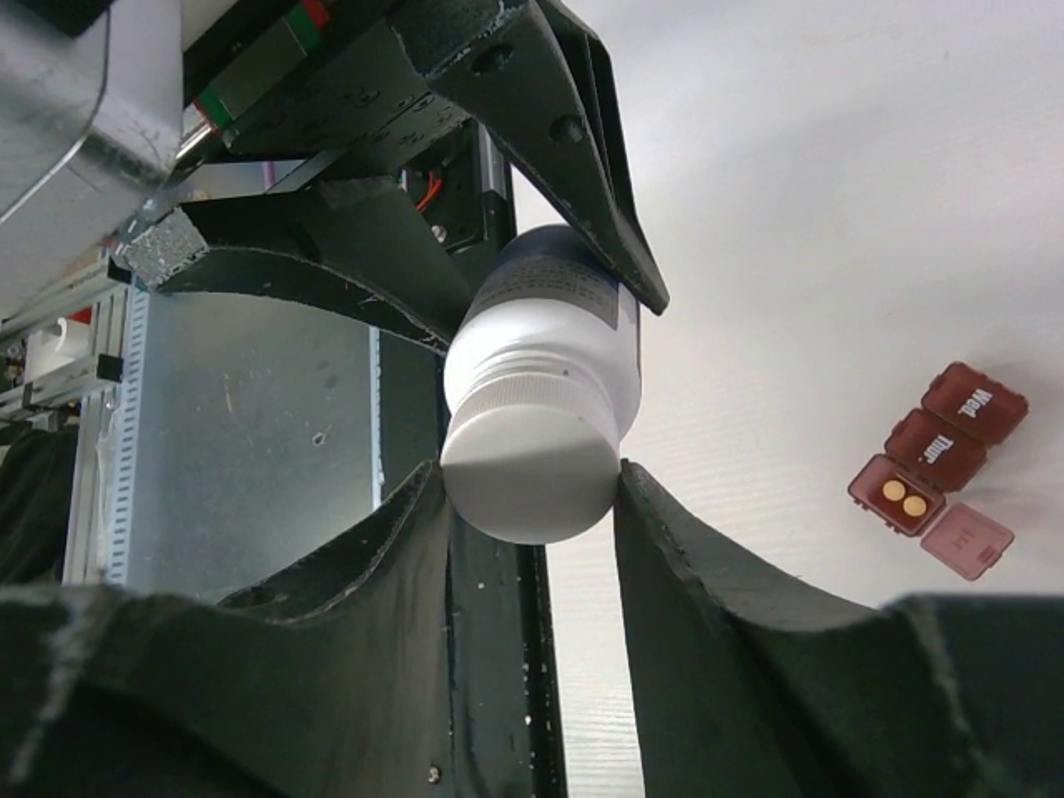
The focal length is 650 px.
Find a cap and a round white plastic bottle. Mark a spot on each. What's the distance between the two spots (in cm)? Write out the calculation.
Cap: pixel (529, 458), depth ≈ 13.7 cm
Round white plastic bottle: pixel (541, 373), depth ≈ 14.0 cm
Gap in the image plane ≈ 1.8 cm
Depth gap = 14.0 − 13.7 = 0.3 cm
Total distance = √(gap in the image plane² + depth gap²) = √(1.8² + 0.3²) = 1.8 cm
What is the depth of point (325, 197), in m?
0.168
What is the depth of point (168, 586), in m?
0.619
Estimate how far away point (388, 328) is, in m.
0.184
